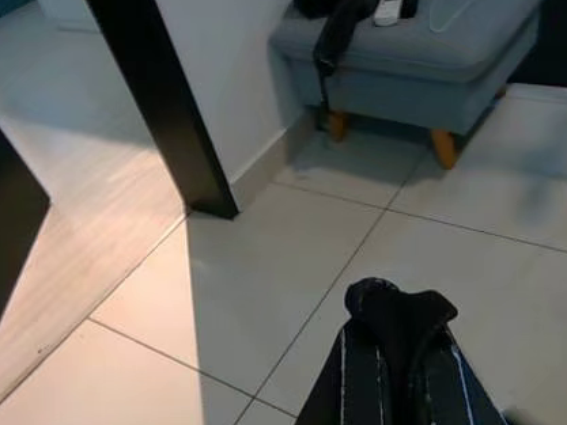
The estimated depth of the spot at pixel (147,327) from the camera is 1140 mm.
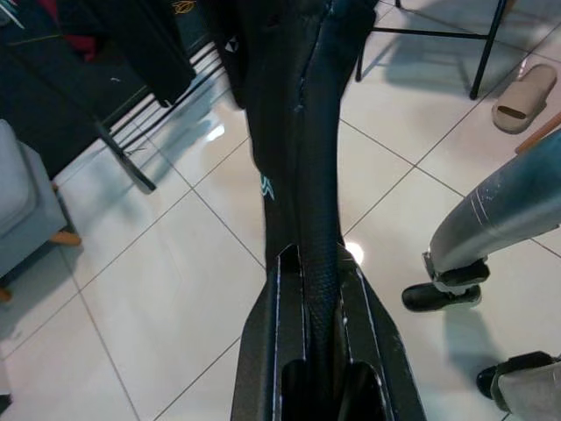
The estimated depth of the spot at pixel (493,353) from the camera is 808 mm.
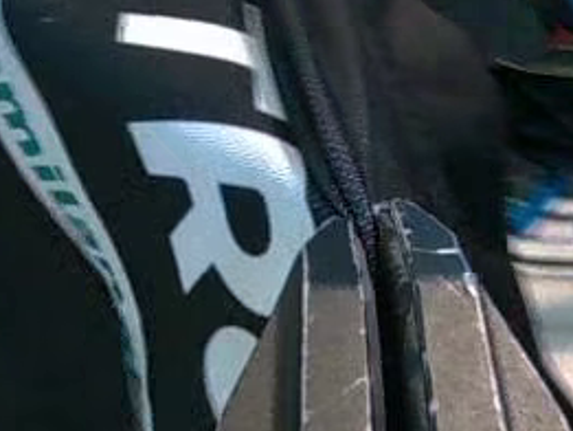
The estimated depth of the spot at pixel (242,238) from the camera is 124 mm.
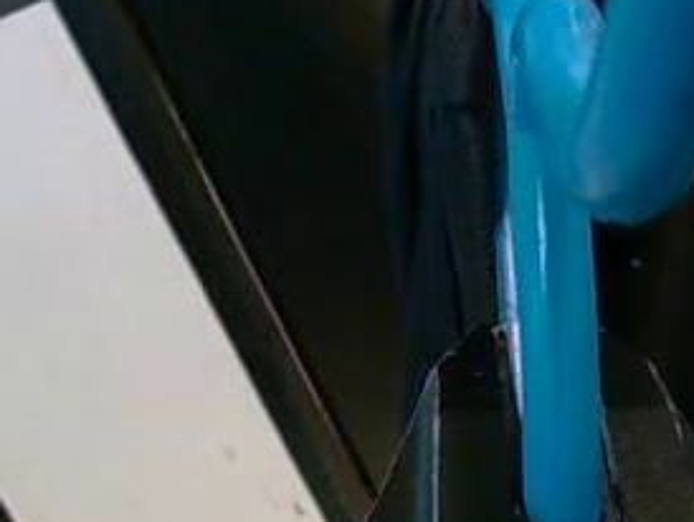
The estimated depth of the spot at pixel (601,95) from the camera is 62 mm.
